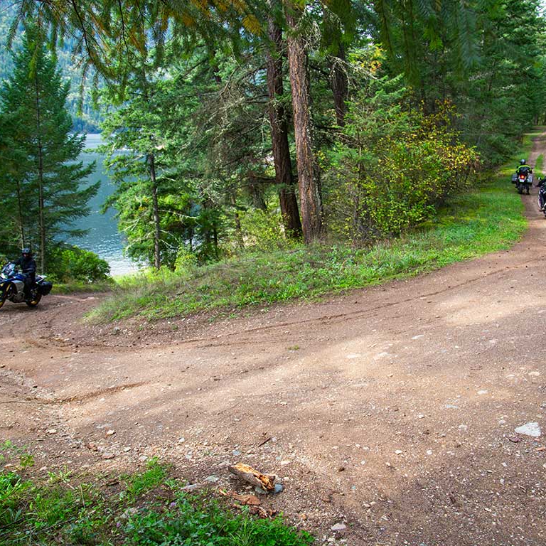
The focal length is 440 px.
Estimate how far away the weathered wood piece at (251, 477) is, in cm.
309.0
